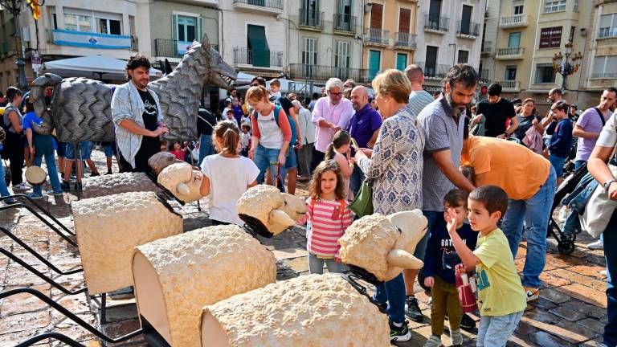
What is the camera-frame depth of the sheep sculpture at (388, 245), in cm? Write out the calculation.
Opposite edges: (339, 238), (421, 238)
Real span across the view ≈ 32.7 cm
Span in pixels = 421 − 339 = 82 px
Focal length ≈ 410 px
Depth = focal length × real span / span in pixels = 410 × 32.7 / 82 = 163.5 cm
